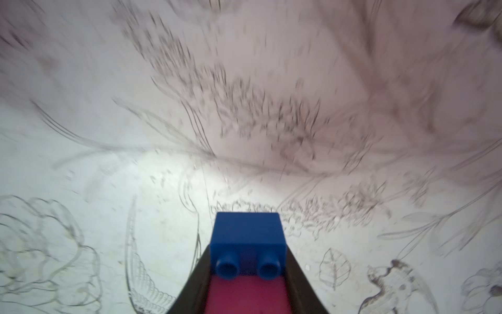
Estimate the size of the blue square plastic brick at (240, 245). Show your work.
Actual size ≈ 3.2 cm
Opposite edges: (209, 245), (286, 245)
Size in pixels = 286 - 209 = 77 px
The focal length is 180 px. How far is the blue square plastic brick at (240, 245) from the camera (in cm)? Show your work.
Distance from the camera = focal length × actual size / size in pixels = 180 × 3.2 / 77 = 7.5 cm
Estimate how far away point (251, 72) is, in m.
0.13
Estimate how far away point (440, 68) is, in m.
0.14
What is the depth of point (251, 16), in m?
0.12
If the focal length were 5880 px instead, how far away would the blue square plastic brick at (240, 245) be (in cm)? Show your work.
Distance from the camera = focal length × actual size / size in pixels = 5880 × 3.2 / 77 = 244.4 cm
